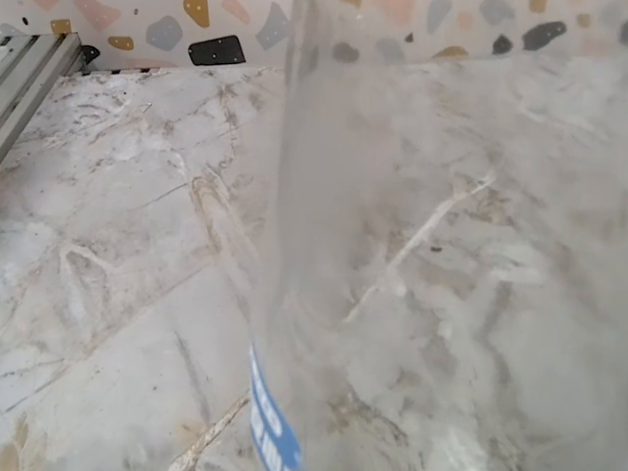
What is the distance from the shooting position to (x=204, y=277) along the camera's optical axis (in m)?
0.343

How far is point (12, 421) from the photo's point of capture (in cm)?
28.0

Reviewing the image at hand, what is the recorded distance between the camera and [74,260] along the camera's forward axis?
35.7cm

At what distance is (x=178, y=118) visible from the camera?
18.58 inches

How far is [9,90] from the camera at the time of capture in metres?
0.512

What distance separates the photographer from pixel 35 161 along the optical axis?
435 millimetres

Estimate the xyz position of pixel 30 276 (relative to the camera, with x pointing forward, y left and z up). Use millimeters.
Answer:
(348, 169, -22)

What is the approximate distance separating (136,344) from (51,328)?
2.01 inches

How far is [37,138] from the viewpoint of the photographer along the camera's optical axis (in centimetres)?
46.0

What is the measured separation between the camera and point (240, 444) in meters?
0.268

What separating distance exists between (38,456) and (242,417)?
9.2cm

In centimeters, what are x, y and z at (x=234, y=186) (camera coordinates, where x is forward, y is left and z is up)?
(40.4, 5.6, 3.2)

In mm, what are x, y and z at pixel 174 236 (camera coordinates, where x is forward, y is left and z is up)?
(370, 88, 0)

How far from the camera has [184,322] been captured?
1.047 ft
